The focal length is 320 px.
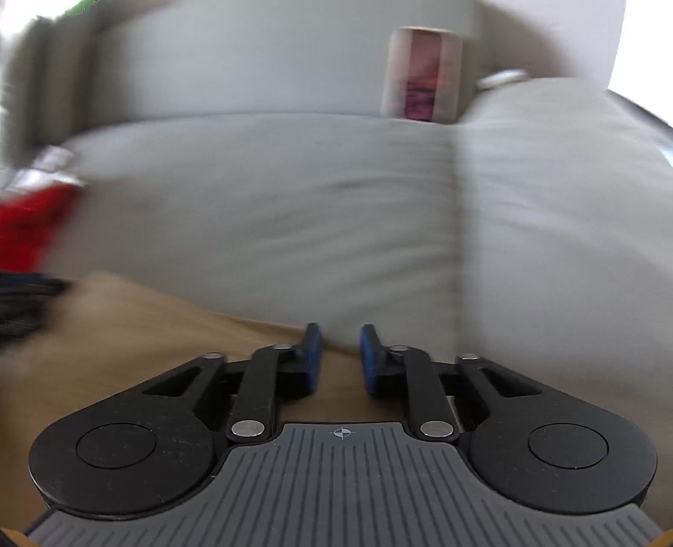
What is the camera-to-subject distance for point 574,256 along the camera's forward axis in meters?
0.166

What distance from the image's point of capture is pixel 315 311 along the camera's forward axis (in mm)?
198

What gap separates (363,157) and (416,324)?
215mm

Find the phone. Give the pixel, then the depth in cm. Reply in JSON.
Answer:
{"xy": [423, 75], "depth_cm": 40.2}

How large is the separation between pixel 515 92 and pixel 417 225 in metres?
0.313

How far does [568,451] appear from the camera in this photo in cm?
4.3

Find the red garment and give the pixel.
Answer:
(26, 229)

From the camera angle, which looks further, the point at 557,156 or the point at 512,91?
the point at 512,91

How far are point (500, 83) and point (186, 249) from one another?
1.642ft

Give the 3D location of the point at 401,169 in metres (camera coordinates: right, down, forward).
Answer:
(0.068, -0.111, 0.320)

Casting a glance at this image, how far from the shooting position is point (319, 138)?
37.3 cm

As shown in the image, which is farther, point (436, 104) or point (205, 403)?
point (436, 104)

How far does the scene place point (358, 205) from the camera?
0.900 ft

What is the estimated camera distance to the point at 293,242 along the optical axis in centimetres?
24.2

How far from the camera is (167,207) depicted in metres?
0.285

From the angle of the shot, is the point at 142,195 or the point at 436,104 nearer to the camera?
the point at 142,195

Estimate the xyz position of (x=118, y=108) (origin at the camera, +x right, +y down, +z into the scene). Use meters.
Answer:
(-0.537, -0.398, 0.559)

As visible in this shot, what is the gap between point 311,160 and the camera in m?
0.332

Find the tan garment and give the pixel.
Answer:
(124, 335)

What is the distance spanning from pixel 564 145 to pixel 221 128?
0.448m

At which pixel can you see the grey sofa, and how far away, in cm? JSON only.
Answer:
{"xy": [295, 207], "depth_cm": 27.4}
